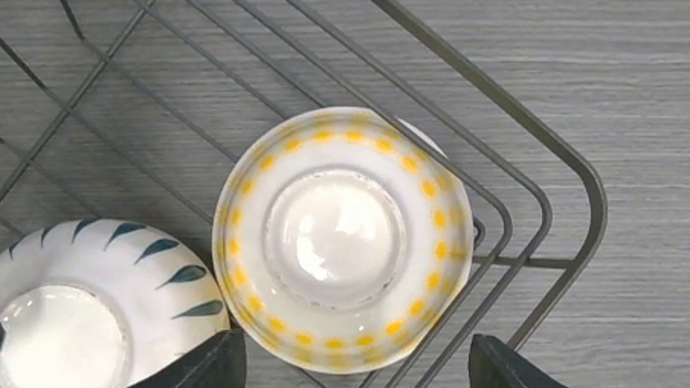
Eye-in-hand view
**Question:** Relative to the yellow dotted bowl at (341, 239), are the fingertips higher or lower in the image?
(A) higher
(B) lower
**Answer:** (B) lower

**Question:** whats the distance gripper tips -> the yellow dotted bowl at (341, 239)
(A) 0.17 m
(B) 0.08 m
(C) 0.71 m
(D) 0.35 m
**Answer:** (B) 0.08 m

